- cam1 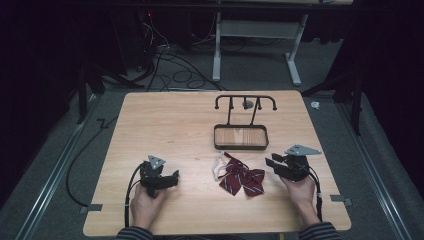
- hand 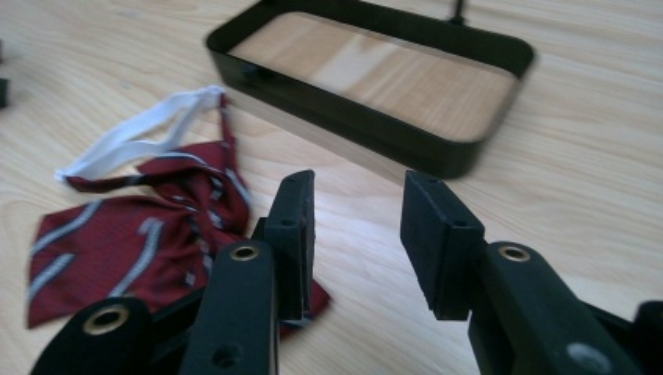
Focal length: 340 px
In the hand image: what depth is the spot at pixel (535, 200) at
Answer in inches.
6.6
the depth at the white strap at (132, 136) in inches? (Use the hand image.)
8.9
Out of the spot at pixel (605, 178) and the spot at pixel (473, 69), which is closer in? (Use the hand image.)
spot at pixel (605, 178)
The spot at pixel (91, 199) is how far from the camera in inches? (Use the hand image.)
7.8
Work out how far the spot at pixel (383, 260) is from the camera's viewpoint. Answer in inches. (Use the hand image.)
6.2
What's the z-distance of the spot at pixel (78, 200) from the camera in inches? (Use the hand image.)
7.8
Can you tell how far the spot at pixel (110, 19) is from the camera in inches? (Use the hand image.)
13.2
